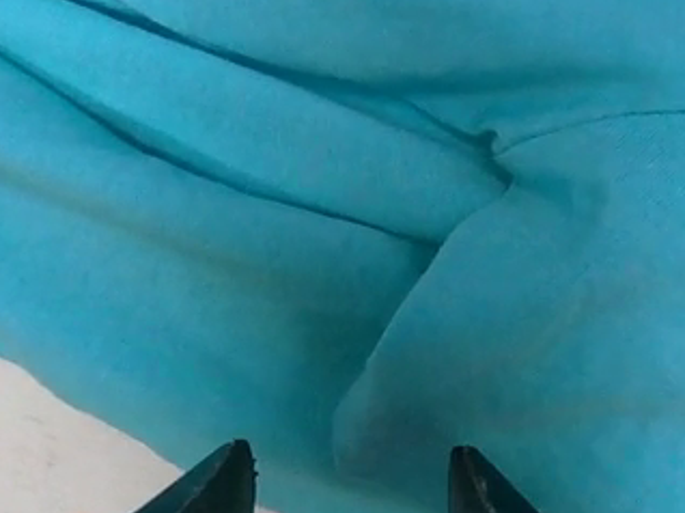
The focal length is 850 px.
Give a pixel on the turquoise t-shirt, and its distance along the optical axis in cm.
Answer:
[599, 231], 13.4 cm

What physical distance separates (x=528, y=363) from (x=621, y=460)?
0.084 feet

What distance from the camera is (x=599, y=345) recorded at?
13.9 cm

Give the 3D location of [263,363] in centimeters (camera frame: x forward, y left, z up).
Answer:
(16.4, 1.5, -2.1)

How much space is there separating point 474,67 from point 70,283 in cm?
9.0

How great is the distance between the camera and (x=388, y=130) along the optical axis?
0.481ft

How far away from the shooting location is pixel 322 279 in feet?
0.49

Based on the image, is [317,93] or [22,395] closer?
[317,93]

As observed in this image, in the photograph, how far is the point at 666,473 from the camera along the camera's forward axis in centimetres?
14.4

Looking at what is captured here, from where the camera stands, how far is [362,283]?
149mm

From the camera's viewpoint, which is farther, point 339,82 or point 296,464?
point 296,464

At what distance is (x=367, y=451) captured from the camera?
0.525 ft

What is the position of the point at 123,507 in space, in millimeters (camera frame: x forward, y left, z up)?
(210, 56, -64)

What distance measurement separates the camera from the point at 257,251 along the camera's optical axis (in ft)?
0.50

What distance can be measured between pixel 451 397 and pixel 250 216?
48 mm

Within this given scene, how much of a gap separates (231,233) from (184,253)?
12mm

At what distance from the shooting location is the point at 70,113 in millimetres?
163

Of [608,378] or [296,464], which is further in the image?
[296,464]
